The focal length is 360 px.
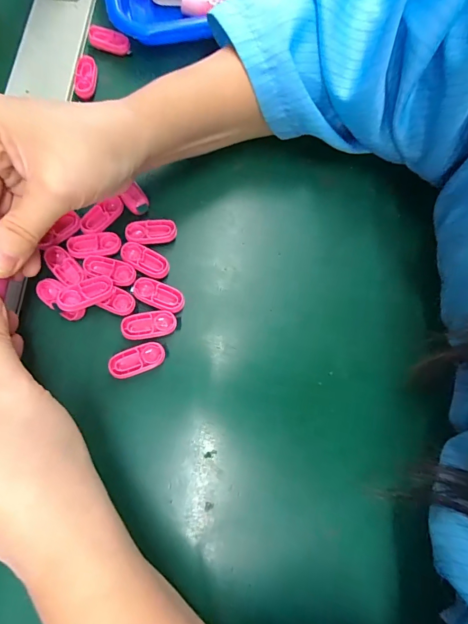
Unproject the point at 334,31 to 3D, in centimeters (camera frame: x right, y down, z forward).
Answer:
(5.9, -16.9, 21.4)

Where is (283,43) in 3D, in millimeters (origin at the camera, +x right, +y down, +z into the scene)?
(28, -158, 207)

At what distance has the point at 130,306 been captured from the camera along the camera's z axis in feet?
0.742

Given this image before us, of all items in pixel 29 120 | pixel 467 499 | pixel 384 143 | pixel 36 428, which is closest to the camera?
pixel 36 428

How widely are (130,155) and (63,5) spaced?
230 millimetres

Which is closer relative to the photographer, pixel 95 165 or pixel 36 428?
pixel 36 428

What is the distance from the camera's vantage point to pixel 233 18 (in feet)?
0.711

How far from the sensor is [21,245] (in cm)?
16.9

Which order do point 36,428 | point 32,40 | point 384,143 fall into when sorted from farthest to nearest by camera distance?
point 32,40 → point 384,143 → point 36,428

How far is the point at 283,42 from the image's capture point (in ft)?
0.679

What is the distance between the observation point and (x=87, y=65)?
268mm

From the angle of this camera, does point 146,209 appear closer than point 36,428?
No

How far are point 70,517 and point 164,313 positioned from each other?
0.400 feet

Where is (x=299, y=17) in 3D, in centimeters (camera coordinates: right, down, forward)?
(3.8, -17.5, 20.9)

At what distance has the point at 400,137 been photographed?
24.3 cm

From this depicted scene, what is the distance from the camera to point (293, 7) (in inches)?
8.33

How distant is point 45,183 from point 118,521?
6.11 inches

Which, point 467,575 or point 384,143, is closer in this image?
point 467,575

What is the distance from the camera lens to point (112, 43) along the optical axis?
0.276m

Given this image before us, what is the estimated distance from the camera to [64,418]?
15.2 centimetres

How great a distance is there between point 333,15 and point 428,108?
80mm

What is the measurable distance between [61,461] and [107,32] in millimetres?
322

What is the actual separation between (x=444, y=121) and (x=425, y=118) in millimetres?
11
